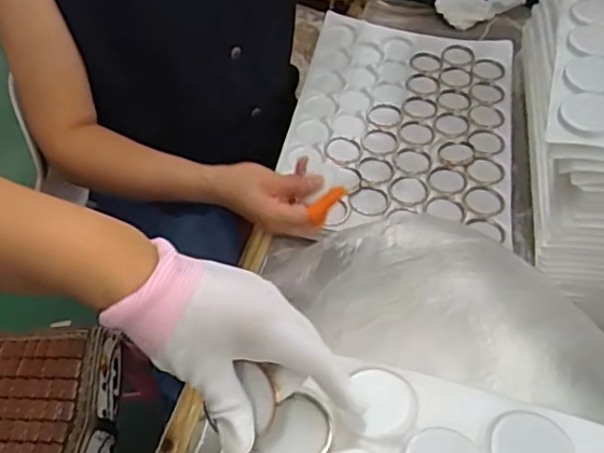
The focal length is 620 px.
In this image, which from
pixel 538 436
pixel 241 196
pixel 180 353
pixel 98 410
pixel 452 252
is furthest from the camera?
pixel 98 410

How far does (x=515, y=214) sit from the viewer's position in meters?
0.800

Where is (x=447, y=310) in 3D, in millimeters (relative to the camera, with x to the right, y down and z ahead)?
(123, 71, 523)

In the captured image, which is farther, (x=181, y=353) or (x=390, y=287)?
(x=390, y=287)

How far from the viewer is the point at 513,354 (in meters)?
0.465

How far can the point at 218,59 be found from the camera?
31.85 inches

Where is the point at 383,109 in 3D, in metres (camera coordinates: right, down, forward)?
(0.120, -0.173, 0.926)

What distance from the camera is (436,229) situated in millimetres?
601

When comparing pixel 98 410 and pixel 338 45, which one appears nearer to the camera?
pixel 98 410

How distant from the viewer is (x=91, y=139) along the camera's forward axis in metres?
0.727

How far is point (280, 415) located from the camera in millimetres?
373

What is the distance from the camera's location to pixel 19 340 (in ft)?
3.010

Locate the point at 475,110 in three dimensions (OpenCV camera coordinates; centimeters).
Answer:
(25.5, -17.0, 92.6)

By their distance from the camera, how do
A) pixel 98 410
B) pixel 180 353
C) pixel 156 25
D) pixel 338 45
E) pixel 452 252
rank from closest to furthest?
pixel 180 353, pixel 452 252, pixel 156 25, pixel 98 410, pixel 338 45

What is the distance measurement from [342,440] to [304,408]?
3.0 cm

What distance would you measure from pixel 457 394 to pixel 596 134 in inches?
12.37

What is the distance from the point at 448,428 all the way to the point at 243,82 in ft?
1.947

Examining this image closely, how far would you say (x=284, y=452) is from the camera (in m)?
0.355

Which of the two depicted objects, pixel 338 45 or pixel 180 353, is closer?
pixel 180 353

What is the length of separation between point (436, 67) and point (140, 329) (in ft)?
2.618

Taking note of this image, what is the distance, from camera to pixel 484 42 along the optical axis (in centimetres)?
103.1

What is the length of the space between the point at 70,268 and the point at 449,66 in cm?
81.9

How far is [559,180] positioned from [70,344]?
0.699 m
